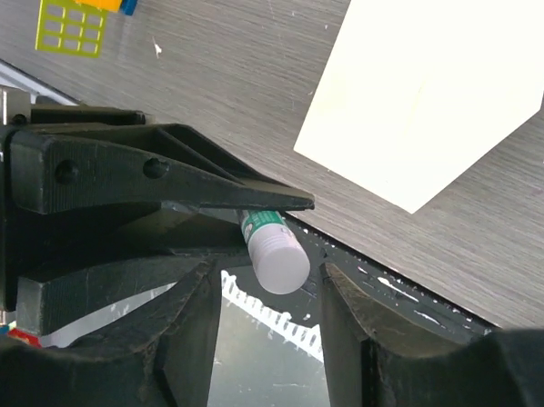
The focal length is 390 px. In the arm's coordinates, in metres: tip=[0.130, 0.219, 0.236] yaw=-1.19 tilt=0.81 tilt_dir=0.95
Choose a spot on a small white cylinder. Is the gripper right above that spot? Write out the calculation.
Small white cylinder: at (278, 254)
Where the gripper would land: (267, 270)
Error right in the picture ≈ 0.006 m
Error up in the picture ≈ 0.007 m
Picture right, in the arm's axes = (cos(yaw), sin(yaw)) = (cos(-1.19), sin(-1.19)) = (0.372, -0.928)
Picture up, in the arm's axes = (-sin(yaw), cos(yaw)) = (0.928, 0.372)
Move = error right · picture right + error up · picture up = 0.006 · (0.372, -0.928) + 0.007 · (0.928, 0.372) = (0.009, -0.003) m
Goal = tip + move = (0.130, 0.219) + (0.009, -0.003) = (0.139, 0.216) m
Distance to move = √(0.009² + (-0.003)²) = 0.009 m
Lined up (within 0.02 m)? 0.009 < 0.02, so yes
